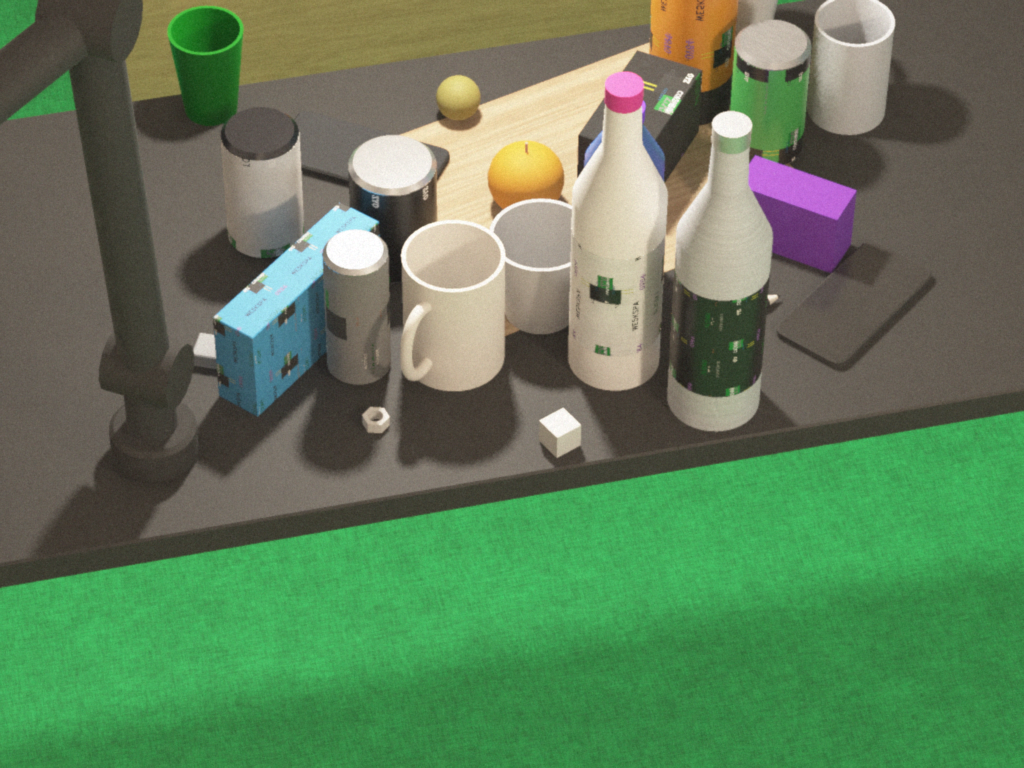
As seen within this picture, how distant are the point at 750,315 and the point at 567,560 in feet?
4.109

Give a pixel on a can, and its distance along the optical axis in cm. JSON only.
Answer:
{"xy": [394, 190], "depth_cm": 284.9}

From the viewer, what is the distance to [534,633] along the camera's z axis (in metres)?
3.868

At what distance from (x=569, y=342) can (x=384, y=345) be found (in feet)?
0.507

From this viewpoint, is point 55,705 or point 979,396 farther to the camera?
point 55,705

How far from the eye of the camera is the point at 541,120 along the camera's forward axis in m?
3.075

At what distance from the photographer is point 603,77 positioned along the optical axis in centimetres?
311.6

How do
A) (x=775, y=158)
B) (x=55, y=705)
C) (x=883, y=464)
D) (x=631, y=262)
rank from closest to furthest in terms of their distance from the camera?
1. (x=631, y=262)
2. (x=775, y=158)
3. (x=55, y=705)
4. (x=883, y=464)

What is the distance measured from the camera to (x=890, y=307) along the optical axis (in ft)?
9.517

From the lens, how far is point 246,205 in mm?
2902

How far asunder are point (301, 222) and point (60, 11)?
1.894 ft

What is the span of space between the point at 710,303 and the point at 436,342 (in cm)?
24.0

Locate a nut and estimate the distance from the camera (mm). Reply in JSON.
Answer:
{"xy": [375, 415], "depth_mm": 2815}

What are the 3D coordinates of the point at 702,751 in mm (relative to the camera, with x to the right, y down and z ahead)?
(208, 402, 3753)

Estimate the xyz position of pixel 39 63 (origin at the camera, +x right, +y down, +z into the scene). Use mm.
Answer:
(-329, -223, 2388)

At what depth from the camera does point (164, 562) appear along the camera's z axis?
393.8 centimetres

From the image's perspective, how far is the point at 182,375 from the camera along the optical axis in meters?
2.715

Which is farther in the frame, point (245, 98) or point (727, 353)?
point (245, 98)

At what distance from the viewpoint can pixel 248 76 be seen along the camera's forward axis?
14.373 ft
